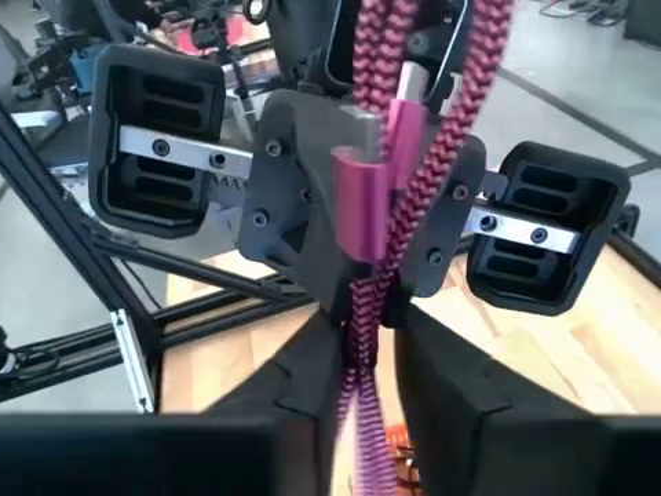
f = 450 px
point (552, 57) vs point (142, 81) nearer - Point (142, 81).
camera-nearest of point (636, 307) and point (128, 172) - Point (128, 172).
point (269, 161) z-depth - 5.6 in.
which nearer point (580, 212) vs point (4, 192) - Point (580, 212).
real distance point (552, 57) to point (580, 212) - 140.6 in.
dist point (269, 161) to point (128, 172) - 2.3 in.
